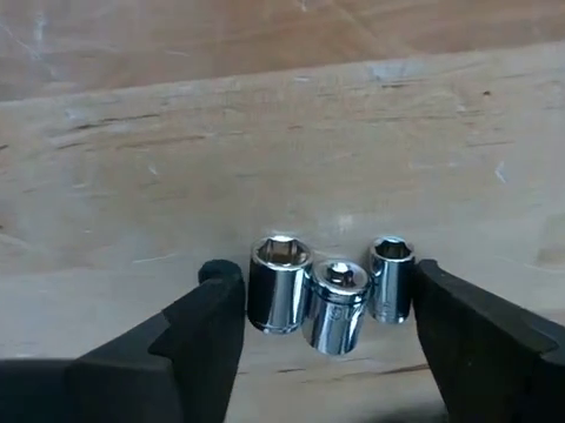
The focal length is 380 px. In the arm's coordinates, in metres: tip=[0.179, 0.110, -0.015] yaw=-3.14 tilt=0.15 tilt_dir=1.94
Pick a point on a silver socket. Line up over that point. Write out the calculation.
Silver socket: pixel (280, 254)
Going straight down, the gripper lands at: (330, 277)
Gap right in the image ≈ -0.014 m
Gap up in the image ≈ 0.013 m
Image right, in the arm's axes = (cos(yaw), sin(yaw)) = (cos(-3.14), sin(-3.14)) = (-1.000, -0.002)
Image up, in the arm's axes = (-sin(yaw), cos(yaw)) = (0.002, -1.000)
Move = gap right × image right + gap up × image up = -0.014 × (-1.000, -0.002) + 0.013 × (0.002, -1.000) = (0.014, -0.013) m
New position = tip + move = (0.179, 0.110) + (0.014, -0.013) = (0.193, 0.097) m
Length of the move = √(0.014² + (-0.013)²) = 0.019 m
Lined up already (within 0.02 m)? 0.019 < 0.02, so yes
